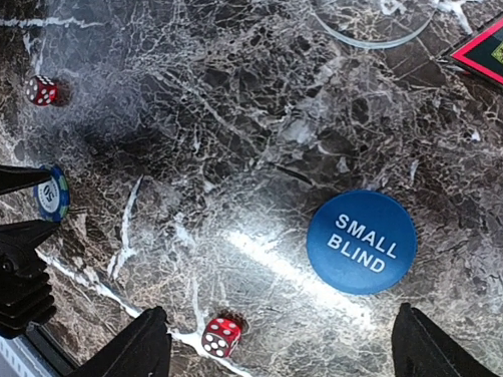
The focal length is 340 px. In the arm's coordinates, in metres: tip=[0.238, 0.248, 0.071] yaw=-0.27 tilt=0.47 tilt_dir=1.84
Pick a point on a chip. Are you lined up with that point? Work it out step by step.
Chip: pixel (52, 197)
Where the gripper would land: (314, 264)
Gap right in the picture ≈ -0.174 m
Gap up in the picture ≈ 0.020 m
Picture right, in the arm's axes = (cos(yaw), sin(yaw)) = (cos(-0.27), sin(-0.27)) = (0.964, -0.267)
Picture up, in the arm's axes = (-sin(yaw), cos(yaw)) = (0.267, 0.964)
Move = gap right · picture right + gap up · picture up = -0.174 · (0.964, -0.267) + 0.020 · (0.267, 0.964) = (-0.162, 0.066) m
New position = tip + move = (0.238, 0.248) + (-0.162, 0.066) = (0.076, 0.314) m
Distance to move = √((-0.162)² + 0.066²) = 0.175 m
Lined up (within 0.02 m)? 0.175 ≥ 0.02, so no
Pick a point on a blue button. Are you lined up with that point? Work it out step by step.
Blue button: pixel (362, 235)
Where the gripper would land: (314, 264)
Gap right in the picture ≈ 0.022 m
Gap up in the picture ≈ 0.015 m
Picture right, in the arm's axes = (cos(yaw), sin(yaw)) = (cos(-0.27), sin(-0.27)) = (0.964, -0.267)
Picture up, in the arm's axes = (-sin(yaw), cos(yaw)) = (0.267, 0.964)
Move = gap right · picture right + gap up · picture up = 0.022 · (0.964, -0.267) + 0.015 · (0.267, 0.964) = (0.025, 0.009) m
New position = tip + move = (0.238, 0.248) + (0.025, 0.009) = (0.263, 0.257) m
Distance to move = √(0.025² + 0.009²) = 0.027 m
Lined up (within 0.02 m)? 0.027 ≥ 0.02, so no
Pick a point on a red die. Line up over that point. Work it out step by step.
Red die: pixel (221, 335)
Where the gripper would land: (314, 264)
Gap right in the picture ≈ -0.043 m
Gap up in the picture ≈ -0.040 m
Picture right, in the arm's axes = (cos(yaw), sin(yaw)) = (cos(-0.27), sin(-0.27)) = (0.964, -0.267)
Picture up, in the arm's axes = (-sin(yaw), cos(yaw)) = (0.267, 0.964)
Move = gap right · picture right + gap up · picture up = -0.043 · (0.964, -0.267) + (-0.040) · (0.267, 0.964) = (-0.052, -0.027) m
New position = tip + move = (0.238, 0.248) + (-0.052, -0.027) = (0.186, 0.221) m
Distance to move = √((-0.052)² + (-0.027)²) = 0.059 m
Lined up already (within 0.02 m)? 0.059 ≥ 0.02, so no
